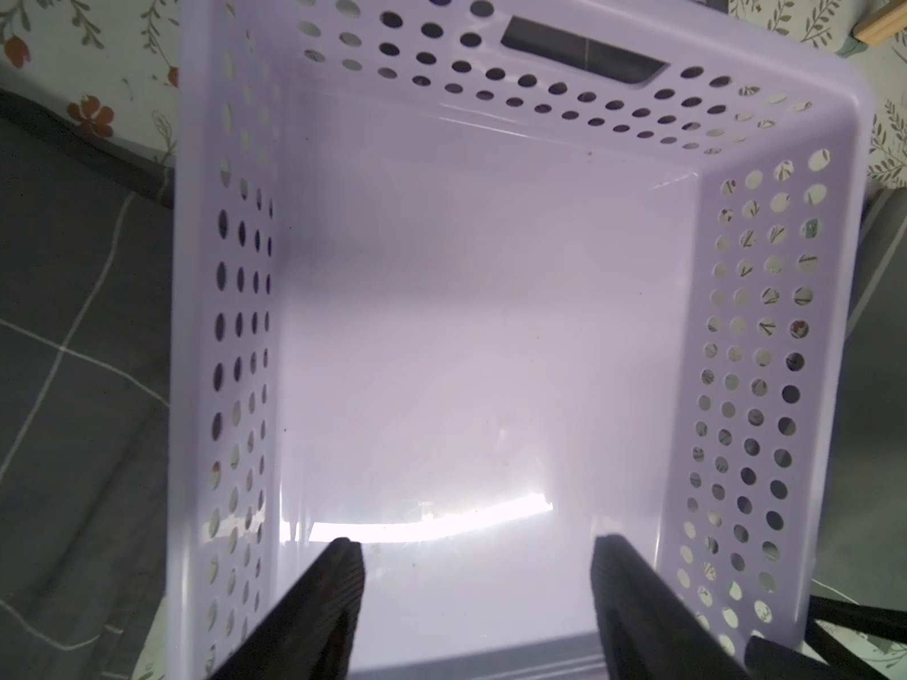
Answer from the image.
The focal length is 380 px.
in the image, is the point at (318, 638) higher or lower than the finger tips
Lower.
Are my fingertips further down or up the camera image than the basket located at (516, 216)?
Down.
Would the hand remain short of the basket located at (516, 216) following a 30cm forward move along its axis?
Nope.
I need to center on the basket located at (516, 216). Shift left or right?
right
